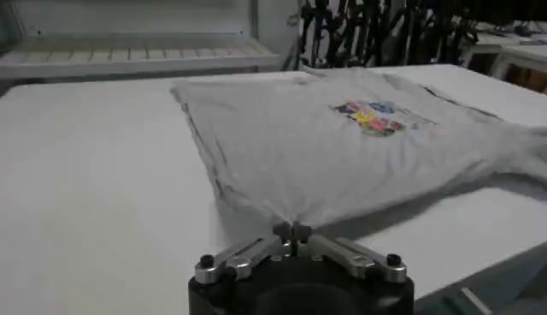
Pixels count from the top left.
The spot at (385, 24) appears at a camera distance of 5.0ft.
Straight-line distance, the spot at (189, 17) to the spot at (26, 47): 2.0ft.
The estimated depth of the spot at (26, 47) from the camera is 3.1ft.
The straight-line distance between the spot at (532, 47) and the spot at (419, 63) is 1.8ft.
